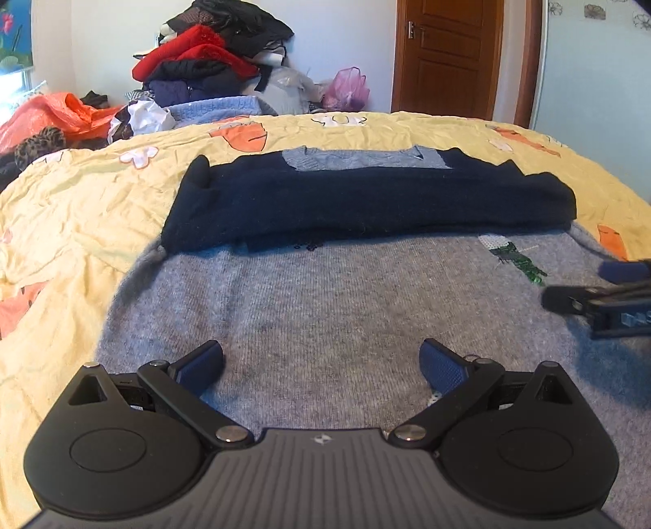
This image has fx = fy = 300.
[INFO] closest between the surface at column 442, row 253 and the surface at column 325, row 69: The surface at column 442, row 253.
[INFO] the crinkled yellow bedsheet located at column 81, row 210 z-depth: 25.8 centimetres.
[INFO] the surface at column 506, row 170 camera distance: 31.9 centimetres.
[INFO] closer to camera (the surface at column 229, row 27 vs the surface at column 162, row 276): The surface at column 162, row 276.
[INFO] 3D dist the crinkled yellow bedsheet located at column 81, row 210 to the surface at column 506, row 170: 51.0 centimetres.
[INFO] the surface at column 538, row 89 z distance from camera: 92.4 centimetres.
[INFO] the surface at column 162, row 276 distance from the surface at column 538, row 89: 154.3 centimetres.
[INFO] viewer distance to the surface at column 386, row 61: 183.8 centimetres.
